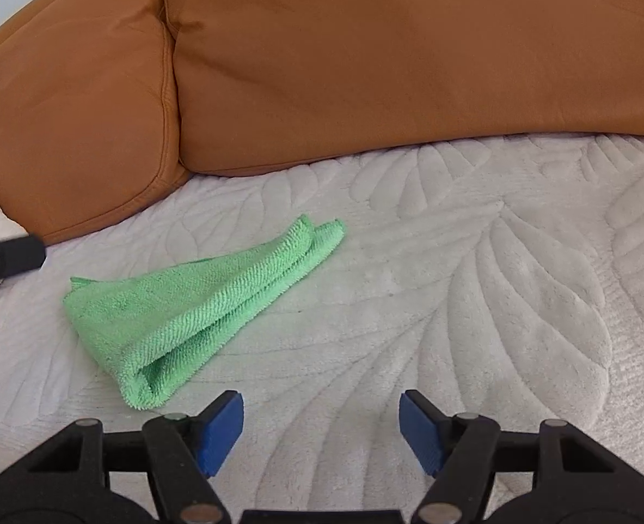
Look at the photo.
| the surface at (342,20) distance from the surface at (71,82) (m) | 0.327 |
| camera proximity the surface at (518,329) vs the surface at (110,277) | surface at (518,329) |
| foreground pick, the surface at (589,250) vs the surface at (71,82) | surface at (589,250) |
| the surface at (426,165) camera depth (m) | 0.330 |
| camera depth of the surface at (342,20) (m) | 0.348 |
